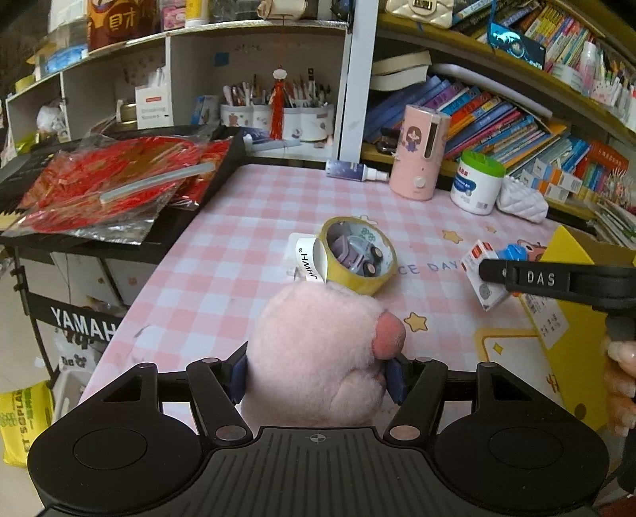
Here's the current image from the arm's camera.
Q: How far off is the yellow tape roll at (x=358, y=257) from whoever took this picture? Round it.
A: 29 centimeters
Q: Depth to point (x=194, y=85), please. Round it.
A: 60 centimeters
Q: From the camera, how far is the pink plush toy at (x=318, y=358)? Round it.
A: 11 centimeters
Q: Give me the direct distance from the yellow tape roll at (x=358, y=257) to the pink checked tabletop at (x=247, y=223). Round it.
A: 18 centimeters
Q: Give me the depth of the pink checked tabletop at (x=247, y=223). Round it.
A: 40 centimeters
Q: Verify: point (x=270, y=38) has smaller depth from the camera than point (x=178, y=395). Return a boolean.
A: false
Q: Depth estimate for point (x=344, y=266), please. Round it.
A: 28 centimeters
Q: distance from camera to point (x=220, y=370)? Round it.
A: 10 centimeters
